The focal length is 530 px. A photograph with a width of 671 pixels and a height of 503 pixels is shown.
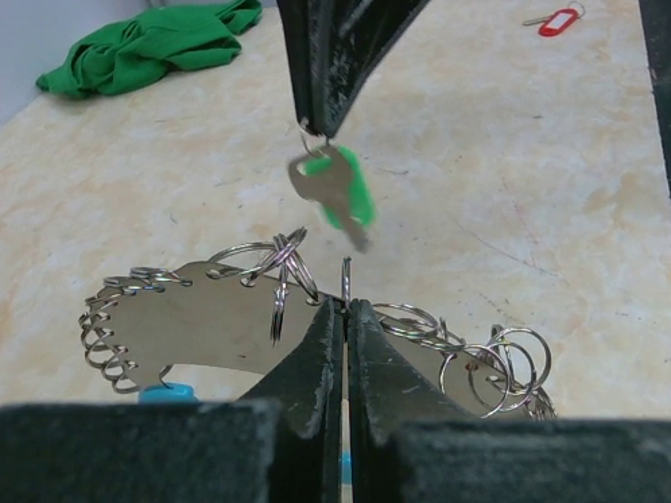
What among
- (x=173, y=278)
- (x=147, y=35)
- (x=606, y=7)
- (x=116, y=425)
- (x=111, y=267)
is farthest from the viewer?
(x=147, y=35)

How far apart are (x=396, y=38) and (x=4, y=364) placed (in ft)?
1.10

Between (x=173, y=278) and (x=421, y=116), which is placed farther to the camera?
(x=421, y=116)

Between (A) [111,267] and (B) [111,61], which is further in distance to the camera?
(B) [111,61]

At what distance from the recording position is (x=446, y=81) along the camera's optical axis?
486 mm

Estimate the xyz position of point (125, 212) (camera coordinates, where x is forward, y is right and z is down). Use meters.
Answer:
(0.455, -0.181, -0.034)

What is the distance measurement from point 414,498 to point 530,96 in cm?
46.2

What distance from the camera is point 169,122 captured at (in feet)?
1.81

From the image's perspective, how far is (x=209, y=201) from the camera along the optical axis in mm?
439

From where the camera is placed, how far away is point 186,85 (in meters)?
0.60

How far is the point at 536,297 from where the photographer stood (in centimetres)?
30.1

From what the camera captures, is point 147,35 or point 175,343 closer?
point 175,343

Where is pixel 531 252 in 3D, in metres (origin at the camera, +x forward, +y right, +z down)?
(0.324, 0.122, 0.001)

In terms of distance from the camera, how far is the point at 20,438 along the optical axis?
0.03 m

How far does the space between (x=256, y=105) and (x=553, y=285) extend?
351 mm

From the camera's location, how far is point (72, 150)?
55.9 centimetres

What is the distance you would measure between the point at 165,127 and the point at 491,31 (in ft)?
1.15

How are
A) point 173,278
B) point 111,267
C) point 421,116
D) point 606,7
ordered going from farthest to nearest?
point 606,7
point 421,116
point 111,267
point 173,278

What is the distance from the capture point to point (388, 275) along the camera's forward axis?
0.34 metres

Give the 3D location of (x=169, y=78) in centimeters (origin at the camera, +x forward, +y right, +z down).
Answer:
(63.0, -19.9, -20.7)

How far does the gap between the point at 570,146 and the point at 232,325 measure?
1.053 ft

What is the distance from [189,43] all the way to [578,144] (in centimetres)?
45.0

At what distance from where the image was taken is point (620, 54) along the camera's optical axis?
453 millimetres
